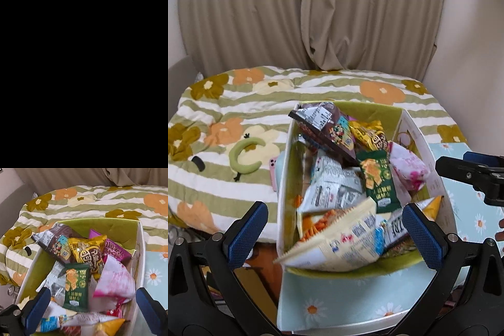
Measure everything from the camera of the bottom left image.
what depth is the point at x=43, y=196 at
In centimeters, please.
Around 106.2 centimeters.

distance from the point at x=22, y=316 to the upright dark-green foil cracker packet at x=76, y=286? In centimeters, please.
Around 15.0 centimeters.

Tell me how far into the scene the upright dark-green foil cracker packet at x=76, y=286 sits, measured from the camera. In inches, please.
Around 8.4 inches.

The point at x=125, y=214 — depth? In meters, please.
Around 0.677 meters.

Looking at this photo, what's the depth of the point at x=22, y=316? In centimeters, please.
Around 6.8 centimeters.

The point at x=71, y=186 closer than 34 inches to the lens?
No.

